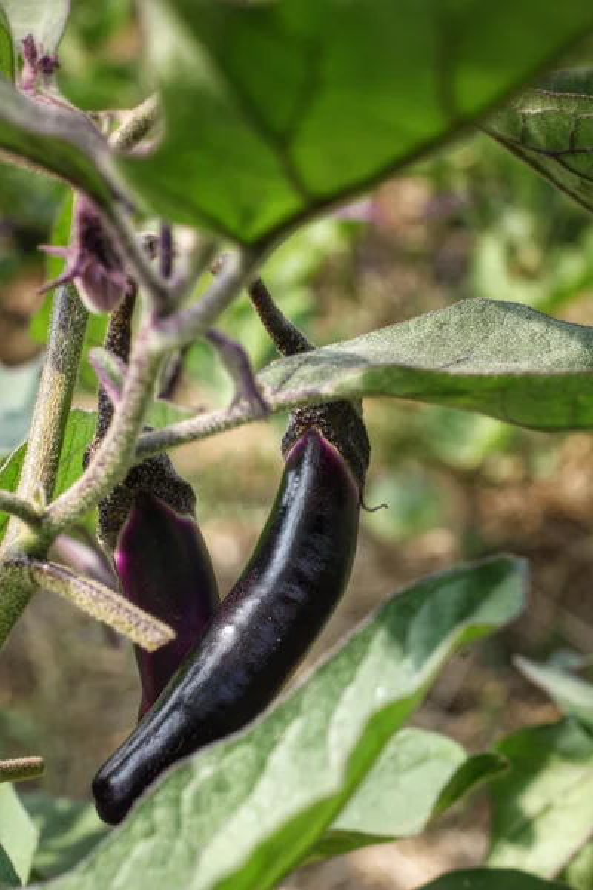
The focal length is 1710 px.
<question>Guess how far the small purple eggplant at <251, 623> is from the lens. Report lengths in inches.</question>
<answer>Roughly 19.0 in.</answer>
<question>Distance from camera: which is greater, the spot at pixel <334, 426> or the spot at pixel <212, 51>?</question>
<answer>the spot at pixel <334, 426></answer>
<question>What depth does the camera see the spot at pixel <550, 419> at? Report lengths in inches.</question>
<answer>The spot at pixel <550, 419> sits about 17.9 in away.</answer>
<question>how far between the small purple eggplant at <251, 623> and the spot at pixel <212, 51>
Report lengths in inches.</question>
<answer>Just about 6.9 in.</answer>
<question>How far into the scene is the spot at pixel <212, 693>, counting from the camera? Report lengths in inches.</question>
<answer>Its depth is about 18.8 in.</answer>
